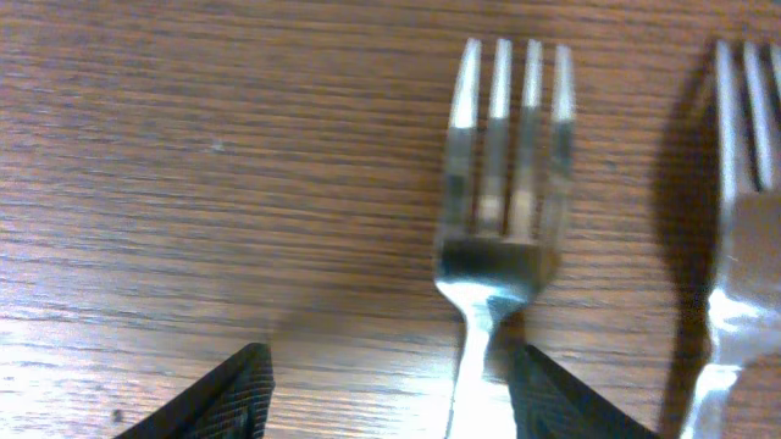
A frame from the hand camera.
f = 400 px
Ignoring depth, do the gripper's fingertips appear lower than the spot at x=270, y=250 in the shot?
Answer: Yes.
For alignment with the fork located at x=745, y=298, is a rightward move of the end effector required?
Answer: Yes.
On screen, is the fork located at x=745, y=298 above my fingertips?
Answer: Yes.
